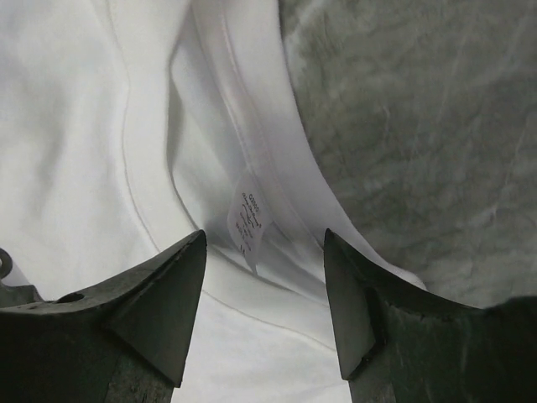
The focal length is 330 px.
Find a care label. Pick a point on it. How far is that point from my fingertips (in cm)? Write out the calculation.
Where the fingertips would meet: at (263, 240), depth ≈ 14.9 cm
Care label: at (248, 217), depth ≈ 14.7 cm
Forward = object depth − fingertip depth = 14.7 − 14.9 = -0.2 cm
Right of the fingertips ≈ -0.7 cm
Down from the fingertips ≈ -1.0 cm
Distance = √(forward² + right² + down²) = √((-0.2)² + (-0.7)² + (-1.0)²) = 1.2 cm
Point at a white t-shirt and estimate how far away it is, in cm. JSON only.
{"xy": [146, 108], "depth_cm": 13.4}
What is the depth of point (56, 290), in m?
0.180
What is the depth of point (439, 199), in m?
0.138
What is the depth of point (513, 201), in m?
0.135
